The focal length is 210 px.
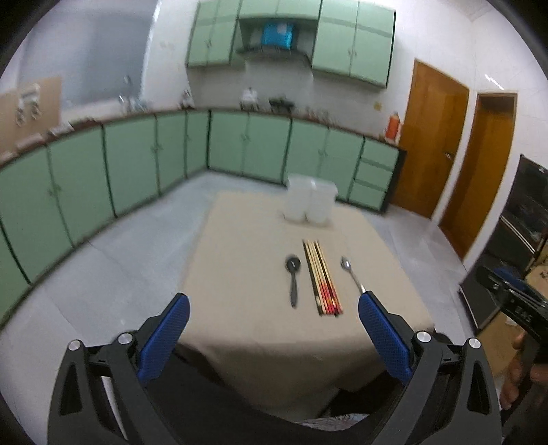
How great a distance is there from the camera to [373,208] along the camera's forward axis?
209.9 cm

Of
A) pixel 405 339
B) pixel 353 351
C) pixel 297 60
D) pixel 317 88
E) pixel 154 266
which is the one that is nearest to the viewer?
pixel 405 339

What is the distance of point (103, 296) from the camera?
2.577 feet

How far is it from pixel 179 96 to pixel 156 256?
84.18 inches

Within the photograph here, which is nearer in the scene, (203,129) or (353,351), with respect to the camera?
(353,351)

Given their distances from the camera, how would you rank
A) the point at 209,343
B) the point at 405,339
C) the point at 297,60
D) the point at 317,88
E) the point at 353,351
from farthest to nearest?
the point at 317,88, the point at 297,60, the point at 353,351, the point at 209,343, the point at 405,339

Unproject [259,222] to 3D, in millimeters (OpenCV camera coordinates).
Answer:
(-44, -31, 627)

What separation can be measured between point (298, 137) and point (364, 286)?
72.59 inches

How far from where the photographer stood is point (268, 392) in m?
0.358

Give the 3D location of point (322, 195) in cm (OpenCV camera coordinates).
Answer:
(14.5, -11.2, 61.5)

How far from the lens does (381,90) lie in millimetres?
1701

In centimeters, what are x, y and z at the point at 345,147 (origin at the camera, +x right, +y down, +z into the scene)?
(70.7, -84.7, 186.2)

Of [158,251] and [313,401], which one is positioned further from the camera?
[158,251]

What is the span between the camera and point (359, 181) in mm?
2000

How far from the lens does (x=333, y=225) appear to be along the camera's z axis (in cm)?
68.5

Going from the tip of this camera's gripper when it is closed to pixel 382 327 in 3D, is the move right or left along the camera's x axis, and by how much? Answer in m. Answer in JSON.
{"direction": "right", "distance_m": 0.055}

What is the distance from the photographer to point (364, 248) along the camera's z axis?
23.63 inches

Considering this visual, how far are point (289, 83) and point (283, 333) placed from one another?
105.63 inches

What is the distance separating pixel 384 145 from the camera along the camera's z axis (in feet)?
5.645

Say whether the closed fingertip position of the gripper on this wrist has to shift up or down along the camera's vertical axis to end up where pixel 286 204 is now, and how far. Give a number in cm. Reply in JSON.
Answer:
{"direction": "up", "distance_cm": 12.2}

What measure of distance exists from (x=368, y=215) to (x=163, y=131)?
84.36 inches

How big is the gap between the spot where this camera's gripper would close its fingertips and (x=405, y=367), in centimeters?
9.1

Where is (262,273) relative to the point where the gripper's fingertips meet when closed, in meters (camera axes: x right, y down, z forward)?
(-0.024, 0.055, 0.326)

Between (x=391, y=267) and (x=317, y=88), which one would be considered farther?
(x=317, y=88)

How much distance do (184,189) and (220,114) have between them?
937 mm

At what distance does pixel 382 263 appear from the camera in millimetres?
552

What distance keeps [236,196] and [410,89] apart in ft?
8.385
